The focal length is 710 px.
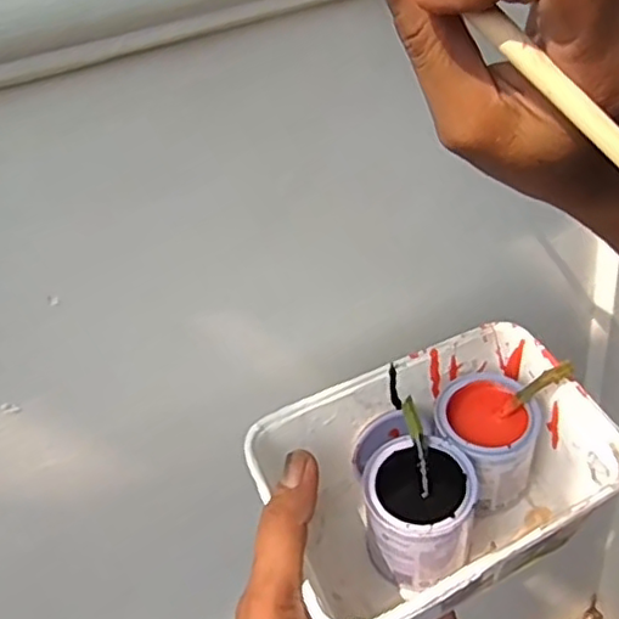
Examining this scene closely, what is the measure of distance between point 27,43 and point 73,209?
94mm

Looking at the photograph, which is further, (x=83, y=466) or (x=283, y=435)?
(x=83, y=466)

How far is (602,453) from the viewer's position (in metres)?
0.360

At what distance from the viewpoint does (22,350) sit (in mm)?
382

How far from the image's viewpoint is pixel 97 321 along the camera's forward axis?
1.279 ft

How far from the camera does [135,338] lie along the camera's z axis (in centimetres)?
41.0

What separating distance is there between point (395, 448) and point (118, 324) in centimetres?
16.3

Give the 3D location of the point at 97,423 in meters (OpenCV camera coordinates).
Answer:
(-0.122, 0.066, 0.436)

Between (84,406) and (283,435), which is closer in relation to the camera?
(283,435)

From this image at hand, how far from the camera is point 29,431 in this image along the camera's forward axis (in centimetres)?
41.3

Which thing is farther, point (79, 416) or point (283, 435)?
point (79, 416)

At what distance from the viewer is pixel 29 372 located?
39.1cm

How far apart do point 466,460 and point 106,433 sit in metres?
0.216

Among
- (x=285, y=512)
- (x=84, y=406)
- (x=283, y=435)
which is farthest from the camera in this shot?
(x=84, y=406)

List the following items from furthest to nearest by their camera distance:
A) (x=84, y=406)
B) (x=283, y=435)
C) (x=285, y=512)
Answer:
(x=84, y=406) → (x=283, y=435) → (x=285, y=512)

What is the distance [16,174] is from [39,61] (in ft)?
0.207

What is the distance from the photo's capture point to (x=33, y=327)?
1.231 feet

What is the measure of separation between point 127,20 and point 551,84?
173mm

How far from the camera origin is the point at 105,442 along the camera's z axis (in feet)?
1.469

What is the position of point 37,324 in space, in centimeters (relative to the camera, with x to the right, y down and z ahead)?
(-13.6, 0.6, 37.5)

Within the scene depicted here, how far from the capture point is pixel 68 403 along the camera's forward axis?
16.27 inches

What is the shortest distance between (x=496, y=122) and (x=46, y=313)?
24.9 centimetres

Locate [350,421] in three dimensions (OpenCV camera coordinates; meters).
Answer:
(0.024, 0.061, 0.396)
